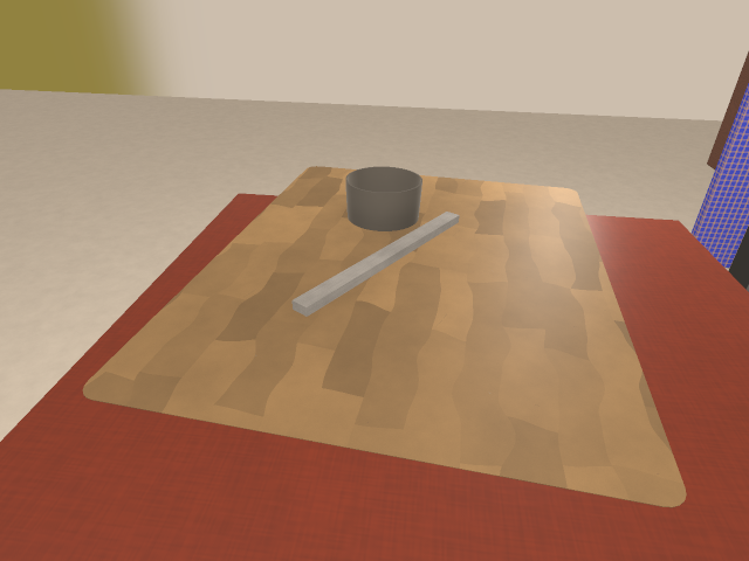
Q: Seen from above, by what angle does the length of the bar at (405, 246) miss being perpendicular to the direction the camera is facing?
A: 51°
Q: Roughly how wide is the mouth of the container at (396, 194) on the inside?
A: 0.095 m
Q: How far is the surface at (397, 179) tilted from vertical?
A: 2°
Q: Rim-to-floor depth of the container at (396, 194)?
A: 0.050 m
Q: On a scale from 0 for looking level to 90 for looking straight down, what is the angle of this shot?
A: 31°
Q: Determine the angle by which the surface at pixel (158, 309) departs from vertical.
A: 88°
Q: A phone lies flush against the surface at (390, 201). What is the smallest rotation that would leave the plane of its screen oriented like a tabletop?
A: 89°
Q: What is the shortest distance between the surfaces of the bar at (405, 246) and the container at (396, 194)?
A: 0.021 m
